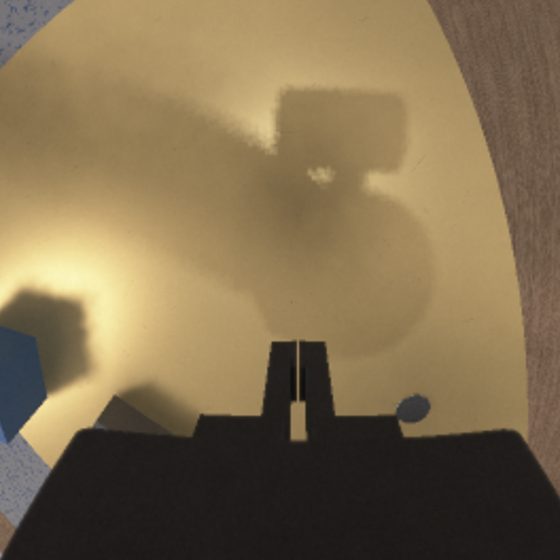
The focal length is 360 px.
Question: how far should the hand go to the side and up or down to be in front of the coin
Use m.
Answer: Right 0.073m, then down 0.086m.

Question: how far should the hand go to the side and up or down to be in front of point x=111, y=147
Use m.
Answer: Left 0.098m, then up 0.072m.

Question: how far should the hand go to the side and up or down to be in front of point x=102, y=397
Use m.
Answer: Left 0.139m, then down 0.090m.

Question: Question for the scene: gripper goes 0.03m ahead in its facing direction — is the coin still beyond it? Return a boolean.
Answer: True

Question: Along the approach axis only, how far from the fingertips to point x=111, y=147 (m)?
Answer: Approximately 0.087m.

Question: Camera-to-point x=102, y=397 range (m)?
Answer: Approximately 0.229m.

